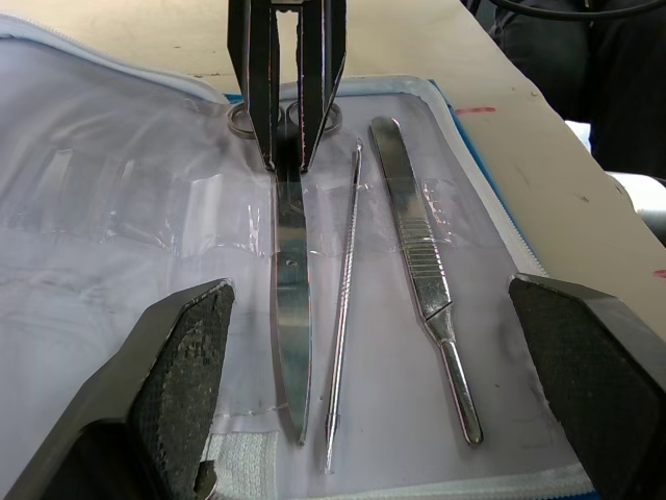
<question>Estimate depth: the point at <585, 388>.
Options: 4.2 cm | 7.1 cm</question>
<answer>7.1 cm</answer>
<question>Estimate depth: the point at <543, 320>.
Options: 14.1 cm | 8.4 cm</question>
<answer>8.4 cm</answer>
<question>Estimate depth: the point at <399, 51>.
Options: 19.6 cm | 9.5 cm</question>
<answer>19.6 cm</answer>
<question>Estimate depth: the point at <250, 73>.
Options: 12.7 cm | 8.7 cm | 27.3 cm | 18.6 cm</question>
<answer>12.7 cm</answer>
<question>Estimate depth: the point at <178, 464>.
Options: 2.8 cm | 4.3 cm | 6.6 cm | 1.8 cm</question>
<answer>6.6 cm</answer>
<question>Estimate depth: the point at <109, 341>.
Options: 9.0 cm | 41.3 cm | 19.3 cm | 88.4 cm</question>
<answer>9.0 cm</answer>
